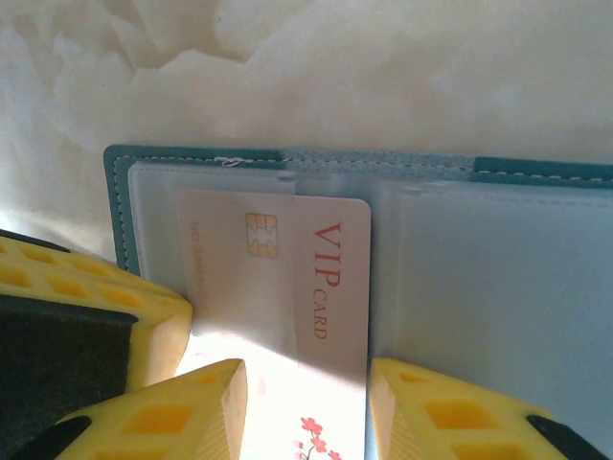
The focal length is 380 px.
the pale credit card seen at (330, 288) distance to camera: 93 millimetres
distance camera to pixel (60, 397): 65 millimetres
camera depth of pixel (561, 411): 83 millimetres
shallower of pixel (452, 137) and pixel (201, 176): Pixel (452, 137)
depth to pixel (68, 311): 64 millimetres
